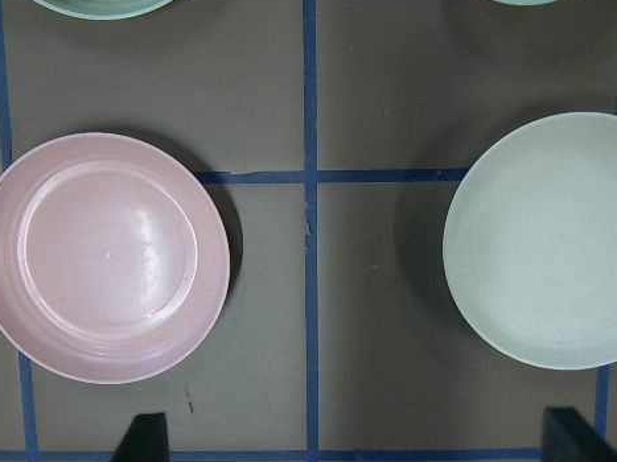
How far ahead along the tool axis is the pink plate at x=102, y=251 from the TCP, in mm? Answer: About 337 millimeters along the axis.
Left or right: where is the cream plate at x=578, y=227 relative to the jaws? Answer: Right, I think.
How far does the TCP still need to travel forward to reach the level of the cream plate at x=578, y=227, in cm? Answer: About 32.4 centimeters, forward only.
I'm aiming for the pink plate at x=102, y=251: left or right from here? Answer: That's left.
